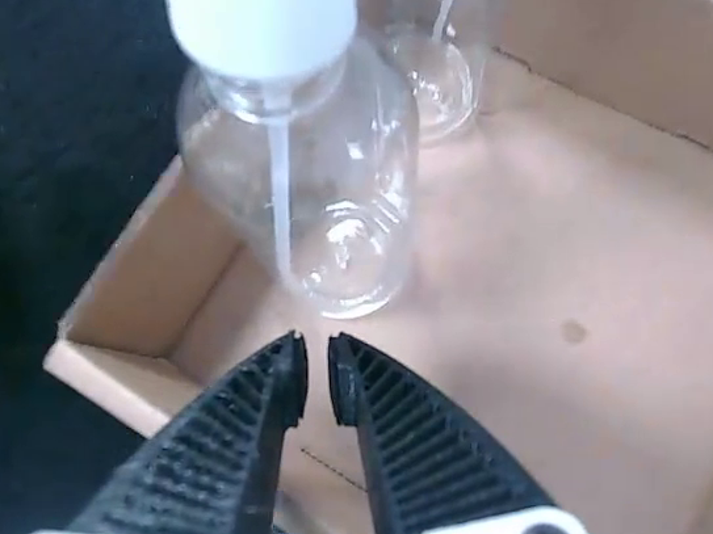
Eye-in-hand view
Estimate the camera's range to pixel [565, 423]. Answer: 163 mm
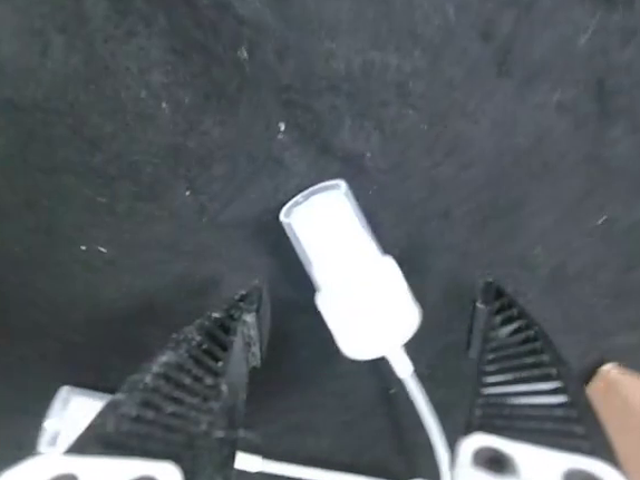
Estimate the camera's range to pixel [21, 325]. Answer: 136 mm
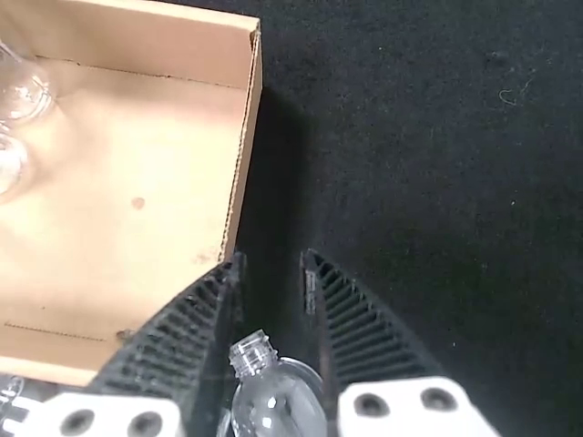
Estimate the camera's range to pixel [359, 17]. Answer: 223 mm
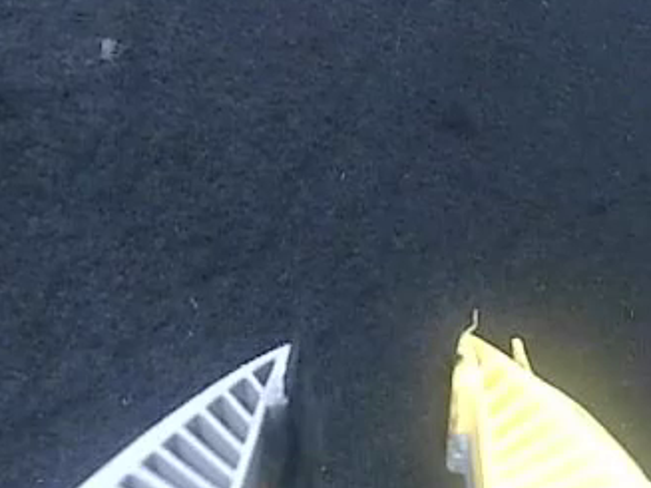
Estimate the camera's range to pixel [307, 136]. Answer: 260 mm
